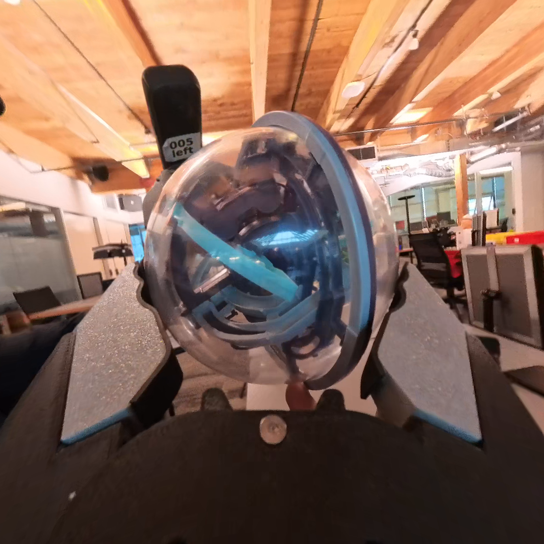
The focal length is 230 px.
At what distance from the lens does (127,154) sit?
4.246 meters

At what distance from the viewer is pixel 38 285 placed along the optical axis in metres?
3.590

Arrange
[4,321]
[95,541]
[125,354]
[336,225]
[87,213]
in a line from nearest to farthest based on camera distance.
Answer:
[95,541], [125,354], [336,225], [4,321], [87,213]

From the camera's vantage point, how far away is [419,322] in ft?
0.273

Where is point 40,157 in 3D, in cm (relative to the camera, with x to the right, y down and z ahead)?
(-385.2, -190.8, 380.0)

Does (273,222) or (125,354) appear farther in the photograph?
(273,222)

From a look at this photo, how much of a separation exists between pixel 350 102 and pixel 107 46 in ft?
11.807

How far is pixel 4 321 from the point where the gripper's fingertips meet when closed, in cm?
474.3

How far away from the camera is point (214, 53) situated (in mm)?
2683

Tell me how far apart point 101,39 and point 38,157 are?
261.9cm

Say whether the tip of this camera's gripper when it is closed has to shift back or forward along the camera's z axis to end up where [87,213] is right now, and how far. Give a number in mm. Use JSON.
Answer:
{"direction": "forward", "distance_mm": 4732}

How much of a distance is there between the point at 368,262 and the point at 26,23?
379.1 centimetres

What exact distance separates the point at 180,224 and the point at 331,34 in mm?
3853

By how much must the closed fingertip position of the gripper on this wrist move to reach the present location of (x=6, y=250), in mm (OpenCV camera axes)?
(-3761, -293, 3079)

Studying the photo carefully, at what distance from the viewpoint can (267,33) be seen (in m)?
2.130

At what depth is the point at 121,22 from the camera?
6.448 ft

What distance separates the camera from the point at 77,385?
0.062 m

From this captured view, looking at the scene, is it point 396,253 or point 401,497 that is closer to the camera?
point 401,497

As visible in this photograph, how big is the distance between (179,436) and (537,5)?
16.919ft

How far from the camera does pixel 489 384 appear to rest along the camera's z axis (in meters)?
0.063

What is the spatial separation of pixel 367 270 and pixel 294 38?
3761 mm

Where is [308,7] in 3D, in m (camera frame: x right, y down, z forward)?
(0.370, -2.707, 2.336)

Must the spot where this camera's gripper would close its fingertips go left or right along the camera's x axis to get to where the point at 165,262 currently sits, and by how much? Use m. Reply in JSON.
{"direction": "left", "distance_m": 0.050}

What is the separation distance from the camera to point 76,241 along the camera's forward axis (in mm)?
4521

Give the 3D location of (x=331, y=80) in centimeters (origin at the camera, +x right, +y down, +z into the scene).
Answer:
(89.2, -288.6, 343.1)

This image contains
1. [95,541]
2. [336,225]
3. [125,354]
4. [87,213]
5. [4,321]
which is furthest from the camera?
[87,213]

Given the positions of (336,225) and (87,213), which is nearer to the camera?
(336,225)
